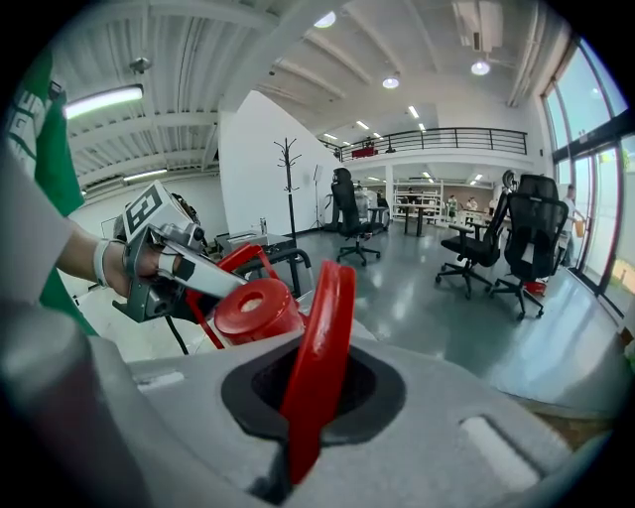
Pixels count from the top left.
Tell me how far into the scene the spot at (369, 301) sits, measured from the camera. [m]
approximately 1.234 metres
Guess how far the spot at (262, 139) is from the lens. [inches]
approximately 90.1 inches
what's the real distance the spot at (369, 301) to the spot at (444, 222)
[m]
approximately 5.539 metres
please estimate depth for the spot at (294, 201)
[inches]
approximately 136.7 inches
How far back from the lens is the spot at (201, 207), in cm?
approximately 388.1 centimetres
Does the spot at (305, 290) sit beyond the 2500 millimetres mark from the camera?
no
